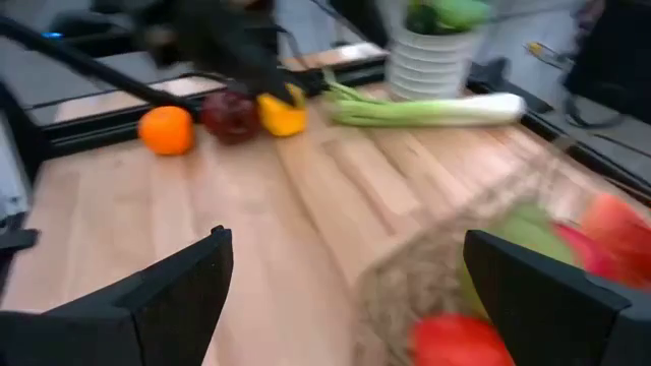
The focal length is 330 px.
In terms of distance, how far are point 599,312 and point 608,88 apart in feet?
8.561

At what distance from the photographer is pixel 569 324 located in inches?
2.68

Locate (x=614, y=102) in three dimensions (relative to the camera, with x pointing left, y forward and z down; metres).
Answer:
(-1.765, 1.973, -0.501)

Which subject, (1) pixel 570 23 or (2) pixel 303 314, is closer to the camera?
(2) pixel 303 314

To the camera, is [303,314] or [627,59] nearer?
[303,314]

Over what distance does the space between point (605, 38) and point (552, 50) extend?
2.818 ft

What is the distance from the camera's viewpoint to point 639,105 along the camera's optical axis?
1897 mm

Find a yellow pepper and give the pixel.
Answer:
(282, 114)

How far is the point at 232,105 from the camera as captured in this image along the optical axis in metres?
0.482

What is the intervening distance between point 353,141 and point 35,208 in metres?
0.445

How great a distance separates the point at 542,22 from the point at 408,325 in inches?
151.35

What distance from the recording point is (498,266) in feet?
0.294

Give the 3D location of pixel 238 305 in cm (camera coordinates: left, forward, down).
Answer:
(8.5, 32.8, 12.0)

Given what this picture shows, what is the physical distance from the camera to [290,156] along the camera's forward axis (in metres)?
0.492

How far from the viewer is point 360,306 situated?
1.065 feet

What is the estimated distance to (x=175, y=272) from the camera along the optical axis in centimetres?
7.3

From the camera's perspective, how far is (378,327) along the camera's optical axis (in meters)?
0.303

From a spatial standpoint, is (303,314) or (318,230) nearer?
(303,314)
